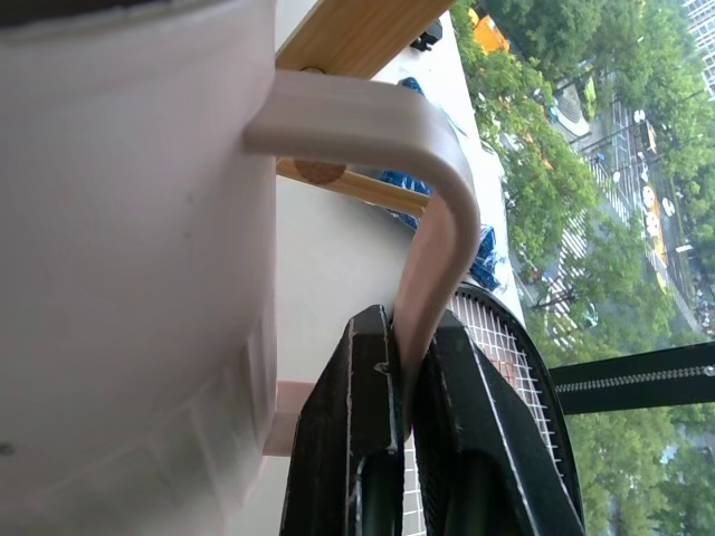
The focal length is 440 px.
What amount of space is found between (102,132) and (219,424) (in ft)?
0.184

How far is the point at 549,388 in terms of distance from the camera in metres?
0.404

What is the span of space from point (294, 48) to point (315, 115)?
6.8cm

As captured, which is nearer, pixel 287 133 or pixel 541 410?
pixel 287 133

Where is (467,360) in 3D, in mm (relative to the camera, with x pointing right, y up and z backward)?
(18, -14, -68)

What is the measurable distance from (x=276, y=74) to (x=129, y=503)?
0.257 ft

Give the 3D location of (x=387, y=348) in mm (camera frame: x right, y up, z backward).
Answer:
(6, -13, -72)

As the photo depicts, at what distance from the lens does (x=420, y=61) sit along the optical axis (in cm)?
54.2

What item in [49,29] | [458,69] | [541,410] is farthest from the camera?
[458,69]

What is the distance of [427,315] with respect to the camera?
0.066 meters

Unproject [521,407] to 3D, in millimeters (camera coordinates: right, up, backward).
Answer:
(25, -21, -65)

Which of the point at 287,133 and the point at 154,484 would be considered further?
the point at 154,484

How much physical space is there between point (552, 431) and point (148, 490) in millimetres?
396

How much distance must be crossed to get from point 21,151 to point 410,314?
5.8 cm

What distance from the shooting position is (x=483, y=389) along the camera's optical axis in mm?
64

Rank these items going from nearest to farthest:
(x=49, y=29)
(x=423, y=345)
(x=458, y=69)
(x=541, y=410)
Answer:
(x=49, y=29) < (x=423, y=345) < (x=541, y=410) < (x=458, y=69)

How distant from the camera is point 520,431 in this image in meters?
0.061

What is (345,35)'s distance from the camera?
0.346ft

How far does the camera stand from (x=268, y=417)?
0.332ft

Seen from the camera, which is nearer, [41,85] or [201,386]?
[41,85]

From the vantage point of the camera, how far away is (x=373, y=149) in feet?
0.177

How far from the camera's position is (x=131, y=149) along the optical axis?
0.060 metres
